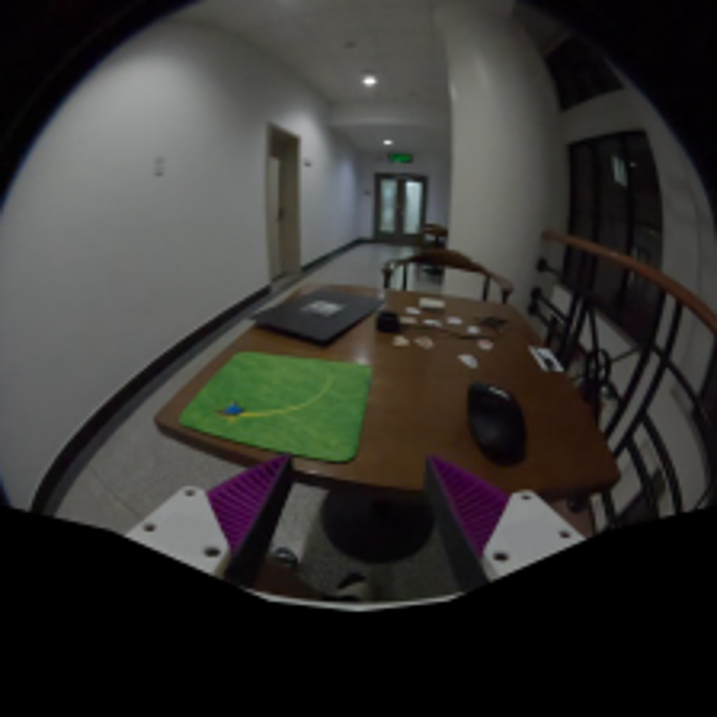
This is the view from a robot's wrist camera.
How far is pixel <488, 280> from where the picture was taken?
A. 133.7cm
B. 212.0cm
A. 133.7cm

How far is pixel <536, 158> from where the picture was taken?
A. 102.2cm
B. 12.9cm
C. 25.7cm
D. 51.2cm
A. 102.2cm

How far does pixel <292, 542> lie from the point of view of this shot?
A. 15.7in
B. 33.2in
B. 33.2in

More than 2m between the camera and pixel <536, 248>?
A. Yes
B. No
B. No

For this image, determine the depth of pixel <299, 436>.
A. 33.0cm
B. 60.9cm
A. 33.0cm

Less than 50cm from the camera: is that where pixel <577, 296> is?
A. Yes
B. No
B. No

